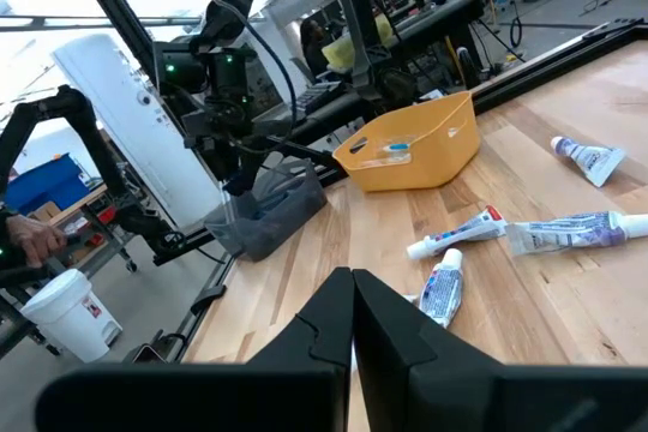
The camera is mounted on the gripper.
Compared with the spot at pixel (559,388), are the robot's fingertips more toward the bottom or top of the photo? top
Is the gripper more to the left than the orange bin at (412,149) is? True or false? true
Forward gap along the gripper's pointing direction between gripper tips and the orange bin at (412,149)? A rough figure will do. 16 inches
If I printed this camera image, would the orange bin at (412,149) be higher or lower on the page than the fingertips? higher
